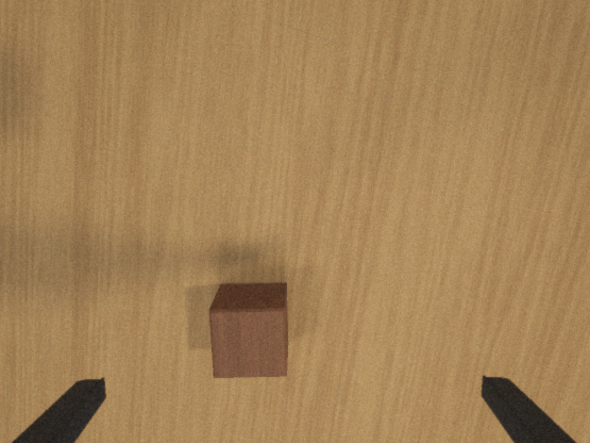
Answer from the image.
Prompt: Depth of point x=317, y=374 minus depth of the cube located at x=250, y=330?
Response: About 1.7 inches

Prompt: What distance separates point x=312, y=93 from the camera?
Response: About 8.8 inches

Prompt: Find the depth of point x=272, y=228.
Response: About 9.4 inches

